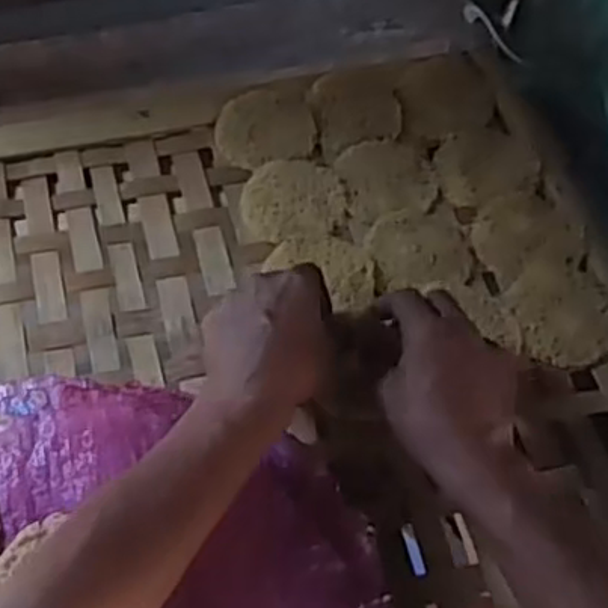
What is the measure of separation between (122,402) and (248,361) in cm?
8.6

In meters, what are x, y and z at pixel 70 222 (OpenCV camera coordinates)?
(-0.177, -0.061, 0.674)

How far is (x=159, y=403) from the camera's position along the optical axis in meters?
0.551

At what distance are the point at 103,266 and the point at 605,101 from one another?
1.326ft

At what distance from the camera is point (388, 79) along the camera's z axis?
0.754 m

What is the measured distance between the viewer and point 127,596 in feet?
1.324

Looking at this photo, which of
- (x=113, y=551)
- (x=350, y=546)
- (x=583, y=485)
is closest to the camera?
(x=113, y=551)

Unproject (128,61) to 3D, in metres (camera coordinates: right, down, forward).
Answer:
(-0.192, -0.263, 0.987)

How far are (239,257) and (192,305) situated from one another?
5.2cm

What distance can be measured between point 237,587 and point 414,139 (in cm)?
39.2

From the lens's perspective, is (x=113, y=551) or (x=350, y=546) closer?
(x=113, y=551)

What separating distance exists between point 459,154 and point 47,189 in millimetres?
319

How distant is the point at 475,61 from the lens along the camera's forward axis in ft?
2.531

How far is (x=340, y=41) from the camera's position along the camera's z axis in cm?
102.9

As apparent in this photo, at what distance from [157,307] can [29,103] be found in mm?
441

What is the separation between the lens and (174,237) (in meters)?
0.673

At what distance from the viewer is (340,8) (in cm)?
101.7

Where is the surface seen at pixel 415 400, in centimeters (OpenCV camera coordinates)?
(6.4, 5.7, 53.1)

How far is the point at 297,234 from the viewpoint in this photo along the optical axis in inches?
26.35

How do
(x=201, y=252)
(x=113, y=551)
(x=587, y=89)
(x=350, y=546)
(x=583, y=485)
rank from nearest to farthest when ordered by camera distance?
(x=113, y=551) < (x=350, y=546) < (x=583, y=485) < (x=201, y=252) < (x=587, y=89)

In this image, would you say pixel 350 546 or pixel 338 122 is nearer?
pixel 350 546

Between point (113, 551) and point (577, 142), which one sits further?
point (577, 142)

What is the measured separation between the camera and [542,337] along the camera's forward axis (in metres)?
0.633
